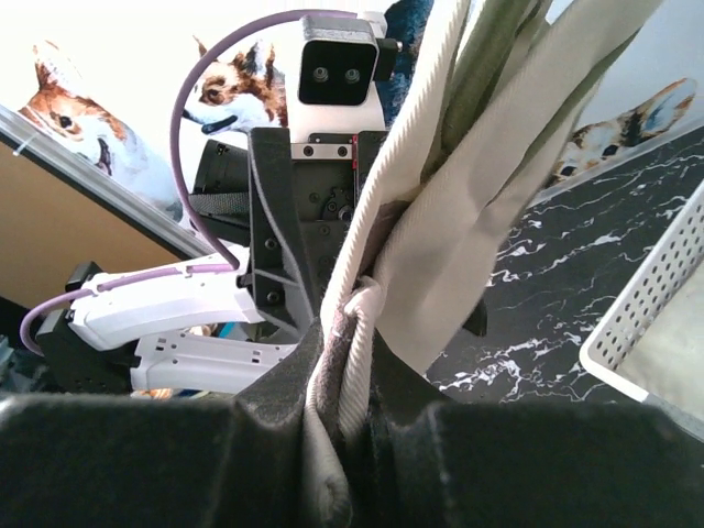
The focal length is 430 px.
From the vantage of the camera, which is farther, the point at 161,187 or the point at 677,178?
the point at 161,187

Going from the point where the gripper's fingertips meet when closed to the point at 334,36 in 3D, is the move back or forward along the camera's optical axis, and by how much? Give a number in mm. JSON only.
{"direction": "forward", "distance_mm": 73}

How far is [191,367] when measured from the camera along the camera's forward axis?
46.3 cm

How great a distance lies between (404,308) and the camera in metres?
0.147

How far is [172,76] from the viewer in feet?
1.871

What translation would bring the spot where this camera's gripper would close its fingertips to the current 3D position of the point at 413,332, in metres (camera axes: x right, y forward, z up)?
(0.024, 0.007, -0.004)

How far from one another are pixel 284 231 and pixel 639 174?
0.540 m

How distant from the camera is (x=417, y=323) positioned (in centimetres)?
15.5

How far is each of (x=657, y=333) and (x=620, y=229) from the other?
16.3cm

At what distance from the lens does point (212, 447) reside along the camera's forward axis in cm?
3.1

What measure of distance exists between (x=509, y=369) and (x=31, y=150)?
0.730 metres

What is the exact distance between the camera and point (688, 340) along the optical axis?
393 mm

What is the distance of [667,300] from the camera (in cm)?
42.7

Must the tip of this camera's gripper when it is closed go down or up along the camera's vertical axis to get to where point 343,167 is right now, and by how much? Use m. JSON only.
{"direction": "up", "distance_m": 0.080}

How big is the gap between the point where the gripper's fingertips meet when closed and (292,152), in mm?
128

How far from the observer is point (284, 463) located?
0.151 feet

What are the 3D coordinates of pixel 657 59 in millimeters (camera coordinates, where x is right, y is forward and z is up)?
(383, 537, 263)

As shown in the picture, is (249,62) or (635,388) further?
(249,62)

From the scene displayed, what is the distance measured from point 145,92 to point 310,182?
1.530 feet

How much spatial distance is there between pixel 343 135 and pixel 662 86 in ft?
1.769

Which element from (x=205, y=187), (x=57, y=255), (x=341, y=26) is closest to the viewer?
(x=341, y=26)

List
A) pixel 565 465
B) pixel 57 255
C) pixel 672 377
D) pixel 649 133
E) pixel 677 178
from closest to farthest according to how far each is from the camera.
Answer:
pixel 565 465 < pixel 672 377 < pixel 677 178 < pixel 649 133 < pixel 57 255

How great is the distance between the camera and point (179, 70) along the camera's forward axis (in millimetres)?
565

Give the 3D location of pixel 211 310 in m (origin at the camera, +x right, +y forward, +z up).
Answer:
(-0.127, 0.389, -0.038)

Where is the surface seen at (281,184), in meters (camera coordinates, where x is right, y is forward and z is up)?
(-0.035, 0.213, 0.042)

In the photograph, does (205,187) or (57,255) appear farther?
(57,255)

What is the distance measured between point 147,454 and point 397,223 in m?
0.102
